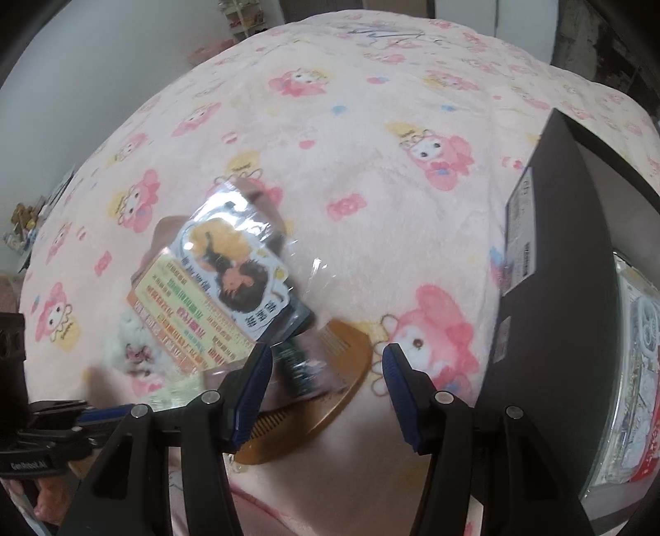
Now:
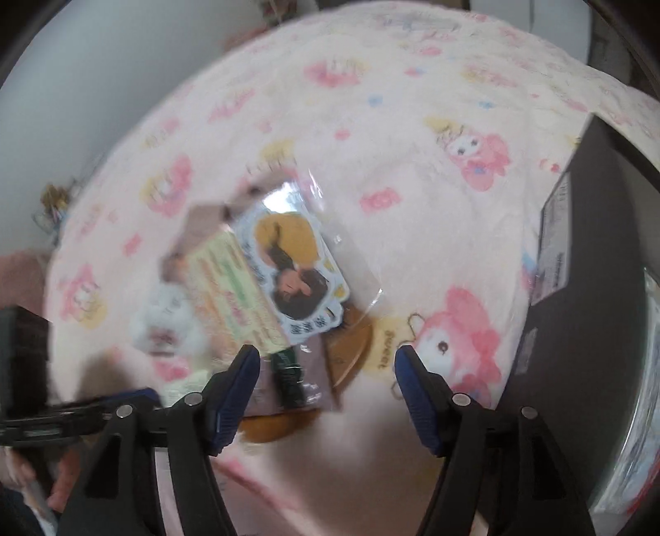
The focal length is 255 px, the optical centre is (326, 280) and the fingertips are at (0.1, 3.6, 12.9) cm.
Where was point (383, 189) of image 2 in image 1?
[349, 195]
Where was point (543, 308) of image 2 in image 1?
[514, 297]
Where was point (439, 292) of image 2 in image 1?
[409, 291]
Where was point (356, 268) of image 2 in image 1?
[326, 275]
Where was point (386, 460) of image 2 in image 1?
[371, 456]
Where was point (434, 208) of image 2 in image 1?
[400, 210]
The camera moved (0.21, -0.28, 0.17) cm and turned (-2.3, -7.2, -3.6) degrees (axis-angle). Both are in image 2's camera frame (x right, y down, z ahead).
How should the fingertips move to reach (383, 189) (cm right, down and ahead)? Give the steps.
Match in image 1: (349, 195)
Lens distortion: small
With the camera's turn undone = (349, 195) rotated by (2.3, 7.2, 3.6) degrees = (388, 184)
Parallax in x = 388 − 383 = 5 px, too small to triangulate
Estimated depth ≈ 18.4 cm
Right of the camera ≈ 4.4 cm
Down from the camera ≈ -7.1 cm
From the fingertips = (right, down, depth) − fingertips = (4.4, -7.1, 18.4) − (0.1, 3.6, 12.9) = (4.3, -10.7, 5.5) cm
Would closing now pinch that exact spot? no
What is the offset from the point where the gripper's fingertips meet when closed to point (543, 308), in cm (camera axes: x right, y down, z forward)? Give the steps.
Match in image 1: (514, 297)
Lens distortion: too large to triangulate
Estimated depth ≈ 11.3 cm
Right of the camera ≈ 13.3 cm
Down from the camera ≈ 1.7 cm
From the fingertips = (right, down, depth) − fingertips = (13.3, 1.7, 11.3) − (0.1, 3.6, 12.9) = (13.2, -1.9, -1.6) cm
Would closing now pinch that exact spot? no
